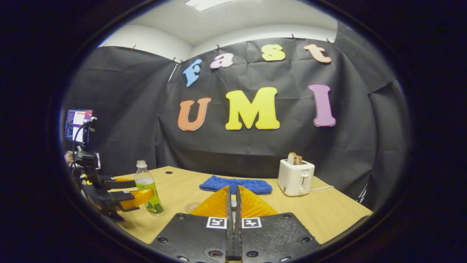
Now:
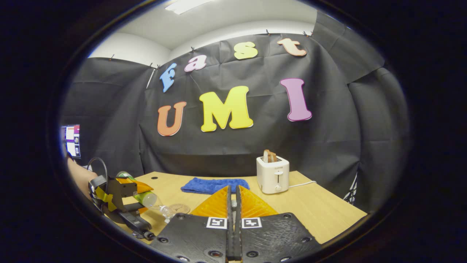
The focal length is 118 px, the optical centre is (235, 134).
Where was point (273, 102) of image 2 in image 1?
[300, 106]
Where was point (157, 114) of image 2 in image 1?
[179, 108]
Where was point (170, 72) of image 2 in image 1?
[195, 68]
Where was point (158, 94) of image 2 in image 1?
[181, 88]
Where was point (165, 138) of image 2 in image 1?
[185, 133]
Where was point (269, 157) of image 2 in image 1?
[294, 160]
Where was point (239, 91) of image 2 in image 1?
[267, 92]
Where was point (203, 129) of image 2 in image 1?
[227, 127]
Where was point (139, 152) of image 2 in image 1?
[155, 145]
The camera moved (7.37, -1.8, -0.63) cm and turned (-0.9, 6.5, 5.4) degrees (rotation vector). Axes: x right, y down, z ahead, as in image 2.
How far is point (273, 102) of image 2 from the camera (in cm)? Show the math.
Match in image 1: (300, 106)
Lens distortion: too large to triangulate
Estimated depth: about 64.1 cm
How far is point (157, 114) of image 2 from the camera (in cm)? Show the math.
Match in image 1: (179, 108)
Lens distortion: too large to triangulate
Estimated depth: about 89.0 cm
